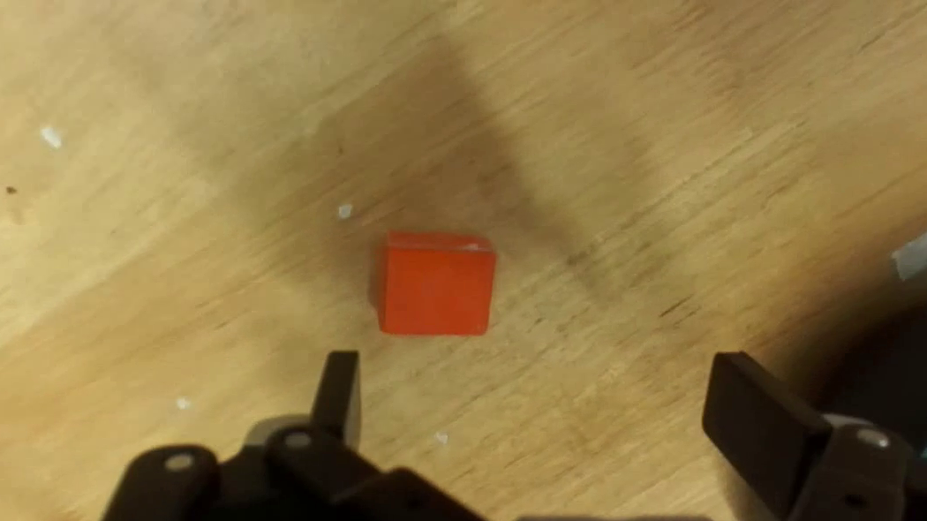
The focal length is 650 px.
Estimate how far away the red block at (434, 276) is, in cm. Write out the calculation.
True size ≈ 3.1 cm
Endpoints: (433, 335), (436, 233)
Size in pixels = √((436 - 433)² + (335 - 233)²) = 102 px
Depth = focal length × true size / size in pixels = 650 × 3.1 / 102 = 19.8 cm
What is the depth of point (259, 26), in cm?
17.2
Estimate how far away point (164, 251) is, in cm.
19.3
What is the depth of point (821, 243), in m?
0.22
